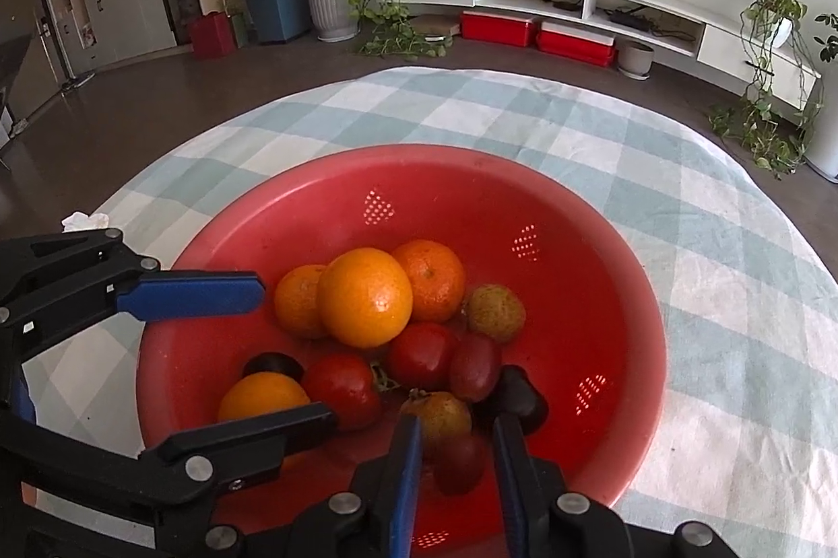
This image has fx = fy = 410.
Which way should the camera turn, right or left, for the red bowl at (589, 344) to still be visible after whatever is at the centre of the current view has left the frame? Right
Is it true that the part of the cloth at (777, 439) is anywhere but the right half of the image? No
